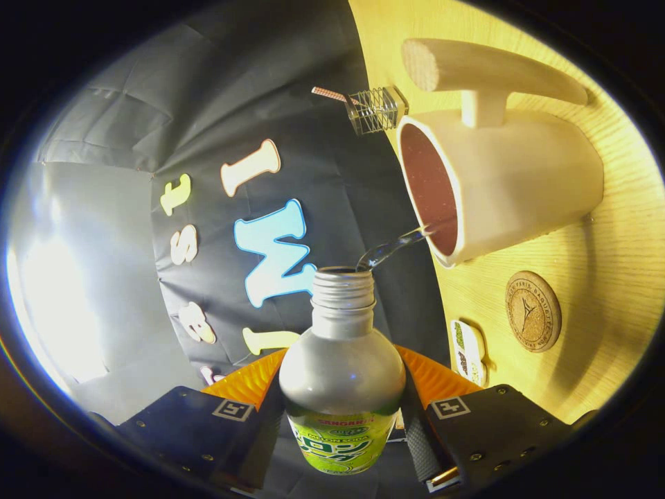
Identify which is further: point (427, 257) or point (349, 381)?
point (427, 257)

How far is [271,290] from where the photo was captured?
71.9 centimetres

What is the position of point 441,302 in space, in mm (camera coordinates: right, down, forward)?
(310, 171, 578)

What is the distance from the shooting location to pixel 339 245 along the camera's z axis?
0.657m

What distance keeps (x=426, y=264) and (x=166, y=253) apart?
3.843ft

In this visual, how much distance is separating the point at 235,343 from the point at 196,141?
110.8 cm

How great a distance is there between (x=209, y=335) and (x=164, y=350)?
64.9 centimetres

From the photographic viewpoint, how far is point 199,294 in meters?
0.851

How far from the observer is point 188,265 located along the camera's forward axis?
873 millimetres

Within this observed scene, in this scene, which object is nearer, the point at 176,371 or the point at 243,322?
the point at 243,322

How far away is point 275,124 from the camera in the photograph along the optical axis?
2.440 feet

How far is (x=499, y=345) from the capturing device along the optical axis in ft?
0.652

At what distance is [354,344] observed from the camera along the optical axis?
0.095m

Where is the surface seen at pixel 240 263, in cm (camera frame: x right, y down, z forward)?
(-33.4, 5.6, 77.1)

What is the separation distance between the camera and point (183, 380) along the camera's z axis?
99.3 cm

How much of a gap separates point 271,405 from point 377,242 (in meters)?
0.575

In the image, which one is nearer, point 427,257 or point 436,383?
point 436,383
